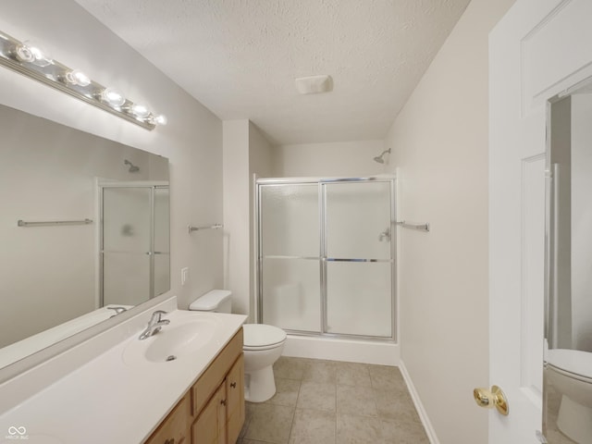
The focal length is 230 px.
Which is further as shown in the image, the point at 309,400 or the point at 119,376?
the point at 309,400

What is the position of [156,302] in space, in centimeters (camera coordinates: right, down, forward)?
(-89, 52, 145)

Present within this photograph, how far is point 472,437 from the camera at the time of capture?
1022 mm

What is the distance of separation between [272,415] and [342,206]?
187cm

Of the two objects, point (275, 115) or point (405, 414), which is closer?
point (405, 414)

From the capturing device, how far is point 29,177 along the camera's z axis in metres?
0.86

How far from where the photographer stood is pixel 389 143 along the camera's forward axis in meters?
2.57

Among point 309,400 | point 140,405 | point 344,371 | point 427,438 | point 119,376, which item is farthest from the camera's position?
point 344,371

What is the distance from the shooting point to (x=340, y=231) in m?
2.42

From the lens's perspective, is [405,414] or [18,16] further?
[405,414]

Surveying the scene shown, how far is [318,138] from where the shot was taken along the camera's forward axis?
2879mm

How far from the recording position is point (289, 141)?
9.77ft

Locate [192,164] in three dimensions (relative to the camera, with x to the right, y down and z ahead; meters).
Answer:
(-0.83, -0.46, 1.81)

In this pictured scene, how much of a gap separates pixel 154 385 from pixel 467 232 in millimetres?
1455

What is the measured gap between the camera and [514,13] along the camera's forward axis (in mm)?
518

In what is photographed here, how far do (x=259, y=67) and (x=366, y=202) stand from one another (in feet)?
5.10

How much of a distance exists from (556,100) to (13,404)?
5.56 ft

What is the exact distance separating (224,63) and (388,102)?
133 centimetres

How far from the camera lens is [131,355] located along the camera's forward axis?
1072mm

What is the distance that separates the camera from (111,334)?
1.13 m

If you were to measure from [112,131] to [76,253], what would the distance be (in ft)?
2.13

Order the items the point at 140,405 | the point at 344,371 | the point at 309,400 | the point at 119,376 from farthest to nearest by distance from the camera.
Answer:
the point at 344,371 > the point at 309,400 > the point at 119,376 > the point at 140,405

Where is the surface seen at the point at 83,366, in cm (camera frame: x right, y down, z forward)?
(-93, 63, 99)
